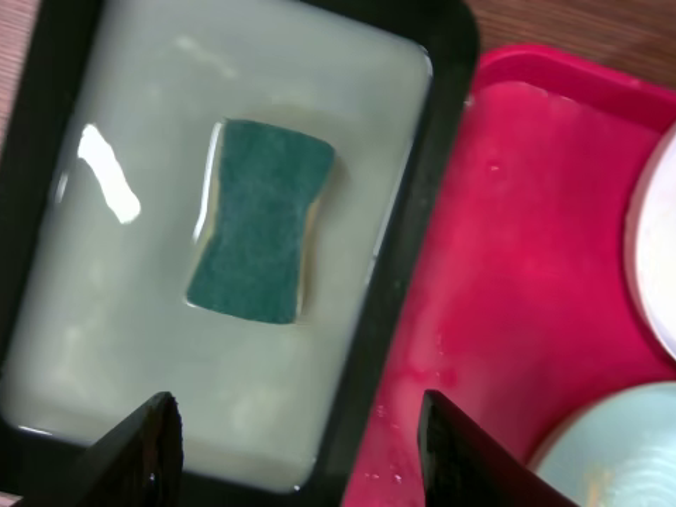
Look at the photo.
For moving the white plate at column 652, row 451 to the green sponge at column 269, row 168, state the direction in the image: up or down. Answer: up
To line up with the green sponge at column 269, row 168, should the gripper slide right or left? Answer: left
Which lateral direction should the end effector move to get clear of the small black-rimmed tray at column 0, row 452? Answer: right
